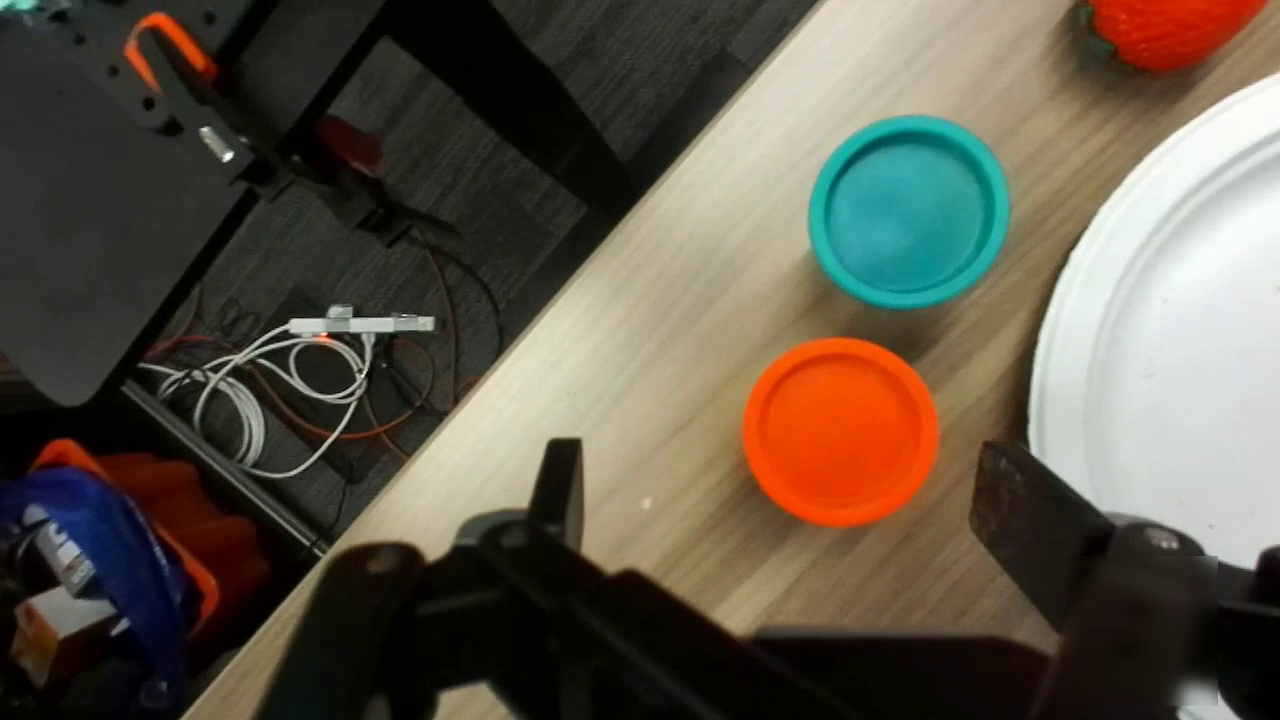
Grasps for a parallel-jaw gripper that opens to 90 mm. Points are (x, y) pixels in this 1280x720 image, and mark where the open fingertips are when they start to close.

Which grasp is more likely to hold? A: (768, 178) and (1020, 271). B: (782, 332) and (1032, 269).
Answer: A

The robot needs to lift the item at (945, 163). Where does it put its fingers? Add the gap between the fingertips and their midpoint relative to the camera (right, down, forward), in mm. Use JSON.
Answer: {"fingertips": [[802, 147], [976, 315]], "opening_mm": 73, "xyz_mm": [74, -41, 222]}

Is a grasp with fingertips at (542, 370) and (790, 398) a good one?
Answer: No

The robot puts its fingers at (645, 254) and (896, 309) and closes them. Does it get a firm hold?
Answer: No

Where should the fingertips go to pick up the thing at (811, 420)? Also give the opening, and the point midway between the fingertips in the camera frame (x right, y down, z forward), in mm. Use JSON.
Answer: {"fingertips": [[717, 329], [943, 520]], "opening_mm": 89, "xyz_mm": [57, 18, 225]}

